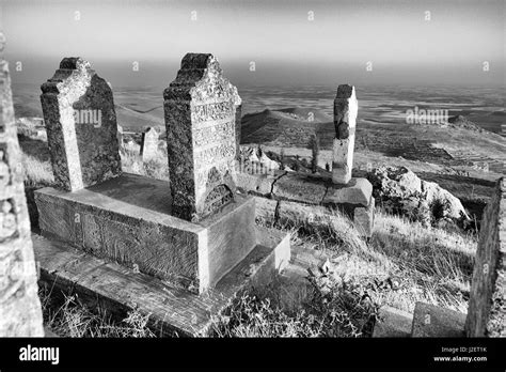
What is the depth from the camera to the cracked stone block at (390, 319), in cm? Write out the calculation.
Edge pixels: (375, 322), (412, 322)
Physical size across the view ≈ 28.6 cm
Apparent size = 412 - 375 = 37 px
Focal length ≈ 360 px
Depth = focal length * physical size / apparent size = 360 * 28.6 / 37 = 278.3 cm
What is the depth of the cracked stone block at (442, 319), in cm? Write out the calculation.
Edge pixels: (412, 318), (465, 323)
Physical size across the view ≈ 35.7 cm
Apparent size = sqrt((465 - 412)^2 + (323 - 318)^2) = 53 px
Depth = focal length * physical size / apparent size = 360 * 35.7 / 53 = 242.5 cm
